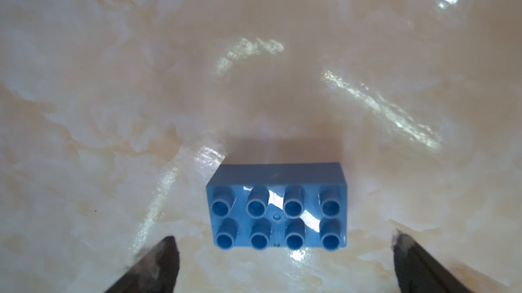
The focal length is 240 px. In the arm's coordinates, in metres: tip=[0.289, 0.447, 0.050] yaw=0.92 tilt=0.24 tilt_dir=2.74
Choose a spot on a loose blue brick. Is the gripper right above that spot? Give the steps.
Loose blue brick: at (276, 205)
Going straight down, the gripper lands at: (282, 240)
Error right in the picture ~ -0.002 m
Error up in the picture ~ 0.013 m
Picture right, in the arm's axes = (cos(yaw), sin(yaw)) = (cos(0.92), sin(0.92)) = (0.606, 0.796)
Picture up, in the arm's axes = (-sin(yaw), cos(yaw)) = (-0.796, 0.606)
Move = error right * picture right + error up * picture up = -0.002 * (0.606, 0.796) + 0.013 * (-0.796, 0.606) = (-0.012, 0.006) m
New position = tip + move = (0.289, 0.447) + (-0.012, 0.006) = (0.277, 0.453) m
Length of the move = sqrt((-0.012)**2 + 0.006**2) = 0.013 m
Lined up (within 0.02 m)? 0.013 < 0.02, so yes
